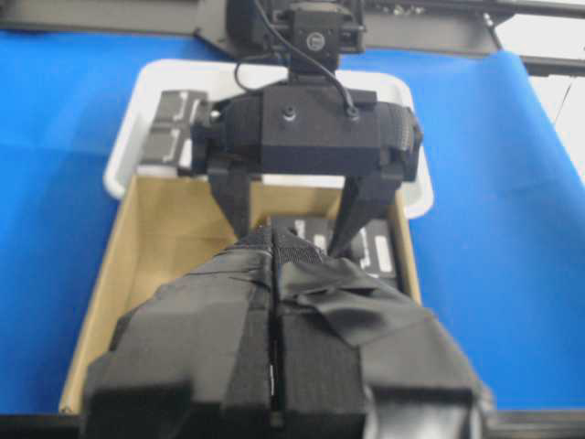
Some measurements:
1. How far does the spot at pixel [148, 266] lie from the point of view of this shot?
Approx. 48.8 cm
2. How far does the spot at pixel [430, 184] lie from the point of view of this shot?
Approx. 54.0 cm
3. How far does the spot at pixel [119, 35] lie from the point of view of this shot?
Approx. 76.3 cm
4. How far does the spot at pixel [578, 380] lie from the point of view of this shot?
Approx. 43.8 cm
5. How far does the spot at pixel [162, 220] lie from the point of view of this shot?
Approx. 50.7 cm
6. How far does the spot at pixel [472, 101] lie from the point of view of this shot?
Approx. 70.4 cm
